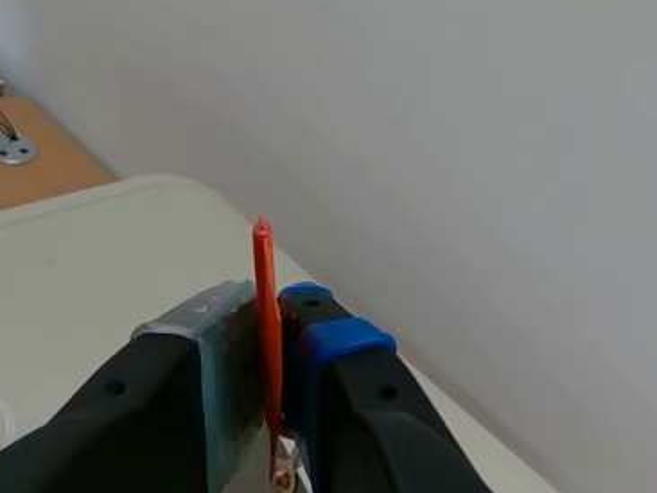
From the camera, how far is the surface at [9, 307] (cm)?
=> It's 52.2cm away.
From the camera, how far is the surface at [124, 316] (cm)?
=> Around 55.4cm.
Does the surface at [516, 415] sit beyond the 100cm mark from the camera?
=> no
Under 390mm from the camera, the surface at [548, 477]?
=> no
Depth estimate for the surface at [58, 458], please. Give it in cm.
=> Roughly 7.2cm from the viewpoint.
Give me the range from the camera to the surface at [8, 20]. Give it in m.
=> About 1.082m.
